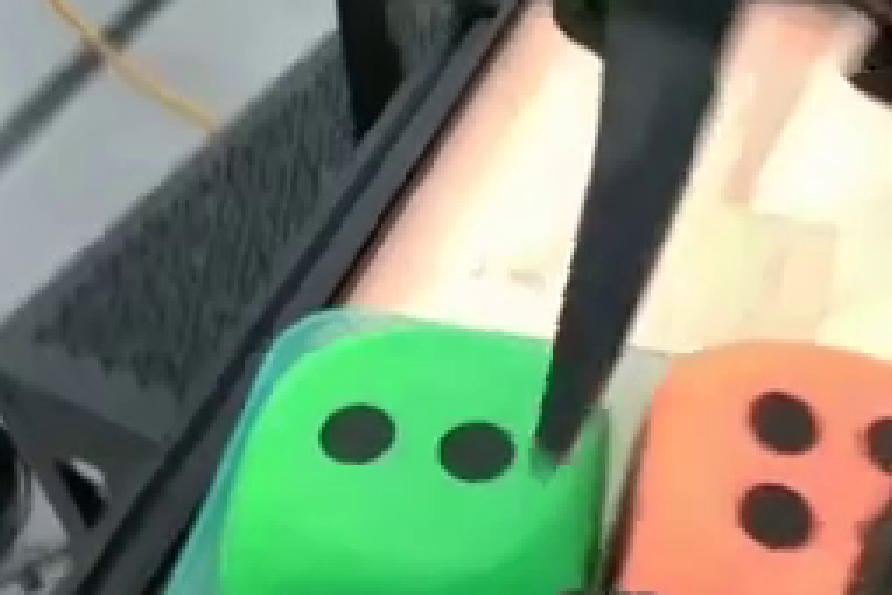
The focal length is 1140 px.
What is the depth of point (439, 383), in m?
0.240
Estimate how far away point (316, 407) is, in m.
0.239
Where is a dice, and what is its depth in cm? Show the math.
Location: (407, 544)
Opposite edges: (224, 511), (591, 564)
Size in pixels = sqrt((591 - 224)**2 + (564 - 511)**2) = 371 px
Physical size ~ 7.5 cm
Distance from the camera = focal length * physical size / size in pixels = 1140 * 7.5 / 371 = 23.0 cm
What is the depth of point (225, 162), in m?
0.806
